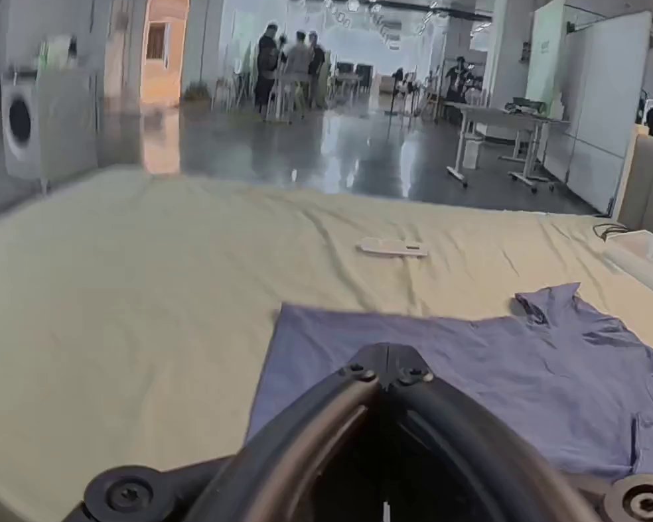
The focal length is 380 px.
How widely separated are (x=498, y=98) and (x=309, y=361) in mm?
5785

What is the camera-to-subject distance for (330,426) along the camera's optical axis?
0.08 metres

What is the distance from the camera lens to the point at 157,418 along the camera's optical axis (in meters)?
0.42

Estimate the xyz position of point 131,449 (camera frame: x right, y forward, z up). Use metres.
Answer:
(-0.226, 0.369, -0.219)

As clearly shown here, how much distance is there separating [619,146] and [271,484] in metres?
3.34

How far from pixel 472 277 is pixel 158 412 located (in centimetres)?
64.7

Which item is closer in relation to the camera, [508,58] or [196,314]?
[196,314]

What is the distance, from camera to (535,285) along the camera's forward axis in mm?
752

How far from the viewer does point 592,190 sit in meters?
2.76

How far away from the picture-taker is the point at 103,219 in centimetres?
89.3

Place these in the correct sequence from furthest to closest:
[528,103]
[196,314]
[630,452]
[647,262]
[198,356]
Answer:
1. [528,103]
2. [647,262]
3. [196,314]
4. [198,356]
5. [630,452]

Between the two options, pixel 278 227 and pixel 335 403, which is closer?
pixel 335 403

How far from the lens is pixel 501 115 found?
2.98 m

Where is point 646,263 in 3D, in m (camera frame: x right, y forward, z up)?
(0.791, 0.720, -0.048)

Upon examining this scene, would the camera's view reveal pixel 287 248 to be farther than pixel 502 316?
Yes

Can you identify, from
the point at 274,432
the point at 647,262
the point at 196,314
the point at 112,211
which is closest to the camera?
the point at 274,432

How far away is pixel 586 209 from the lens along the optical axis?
108.71 inches

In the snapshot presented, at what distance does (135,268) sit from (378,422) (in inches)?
28.80

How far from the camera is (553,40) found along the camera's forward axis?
3087 millimetres

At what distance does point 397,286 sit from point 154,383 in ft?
1.53

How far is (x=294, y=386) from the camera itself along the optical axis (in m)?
0.49

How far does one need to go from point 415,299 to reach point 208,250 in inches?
17.63

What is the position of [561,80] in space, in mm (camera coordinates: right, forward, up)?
(2615, 3296, 1969)
